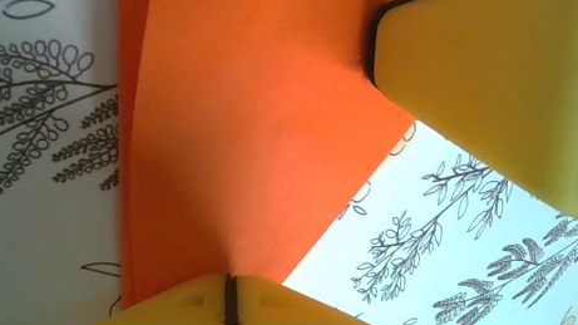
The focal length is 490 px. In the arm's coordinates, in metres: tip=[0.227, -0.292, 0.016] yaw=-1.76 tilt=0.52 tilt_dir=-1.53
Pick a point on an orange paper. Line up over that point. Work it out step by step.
Orange paper: pixel (257, 127)
Where the gripper would land: (224, 292)
Error right in the image ≈ 0.006 m
Error up in the image ≈ 0.034 m
Image right, in the arm's axes = (cos(yaw), sin(yaw)) = (cos(-1.76), sin(-1.76)) = (-0.188, -0.982)
Image up, in the arm's axes = (-sin(yaw), cos(yaw)) = (0.982, -0.188)
Move = error right × image right + error up × image up = 0.006 × (-0.188, -0.982) + 0.034 × (0.982, -0.188) = (0.032, -0.012) m
Goal = tip + move = (0.227, -0.292) + (0.032, -0.012) = (0.259, -0.304) m
Length of the move = √(0.032² + (-0.012)²) = 0.034 m
Lined up to begin with (within 0.02 m)? 0.034 ≥ 0.02, so no
